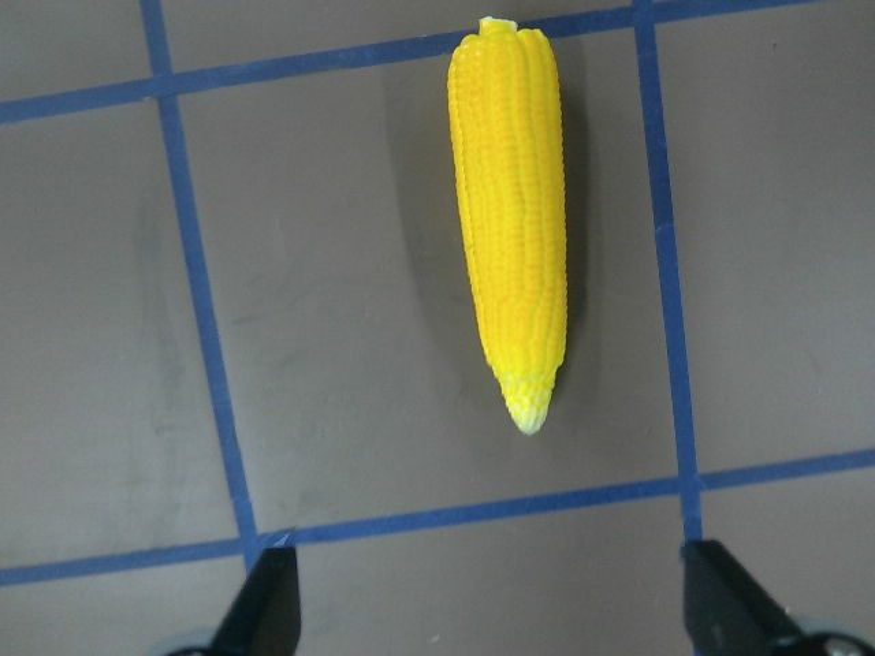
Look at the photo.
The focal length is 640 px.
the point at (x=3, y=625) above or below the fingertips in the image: below
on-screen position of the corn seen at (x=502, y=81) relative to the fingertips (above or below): above
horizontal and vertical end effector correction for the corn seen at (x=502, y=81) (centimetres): 1 to the right, 15 up
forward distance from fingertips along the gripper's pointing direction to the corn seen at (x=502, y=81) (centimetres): 12
